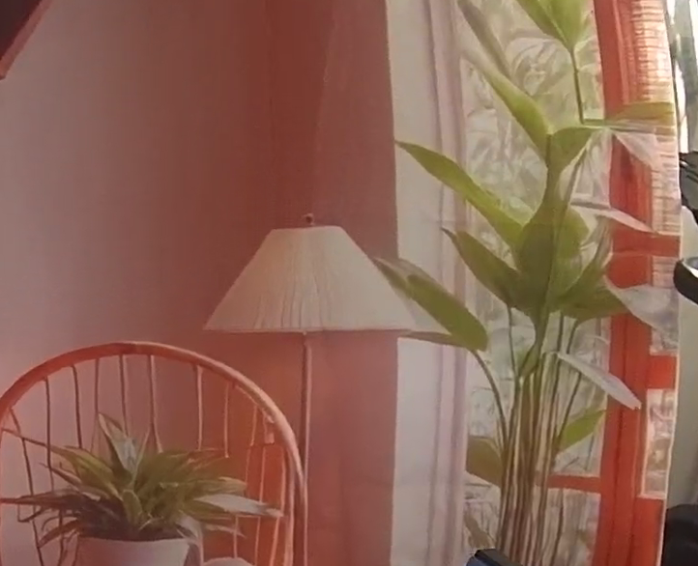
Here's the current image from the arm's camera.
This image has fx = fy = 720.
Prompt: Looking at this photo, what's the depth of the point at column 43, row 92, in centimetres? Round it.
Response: 78 centimetres, roughly.

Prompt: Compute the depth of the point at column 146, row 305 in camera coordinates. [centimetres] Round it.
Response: Somewhere near 81 centimetres.

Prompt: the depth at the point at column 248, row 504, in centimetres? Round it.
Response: Around 86 centimetres.

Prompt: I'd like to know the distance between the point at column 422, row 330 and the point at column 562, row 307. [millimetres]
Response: The distance is about 183 millimetres.

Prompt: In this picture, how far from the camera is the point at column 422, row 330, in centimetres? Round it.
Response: Roughly 86 centimetres from the viewpoint.

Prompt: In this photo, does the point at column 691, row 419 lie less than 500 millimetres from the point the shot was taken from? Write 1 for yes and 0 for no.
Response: 0

